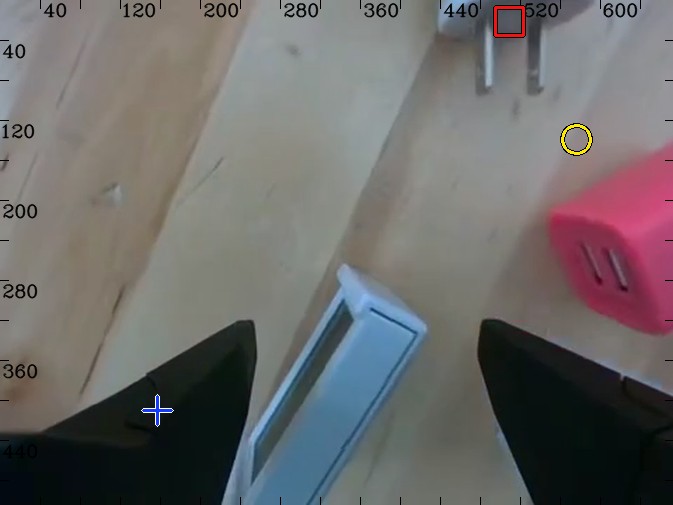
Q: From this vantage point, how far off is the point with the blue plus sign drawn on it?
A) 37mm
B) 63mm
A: B
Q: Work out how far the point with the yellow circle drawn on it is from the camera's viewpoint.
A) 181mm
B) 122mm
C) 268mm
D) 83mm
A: B
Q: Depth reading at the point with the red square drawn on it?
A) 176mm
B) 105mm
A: B
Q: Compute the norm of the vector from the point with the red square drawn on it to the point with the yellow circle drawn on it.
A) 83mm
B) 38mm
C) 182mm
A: B
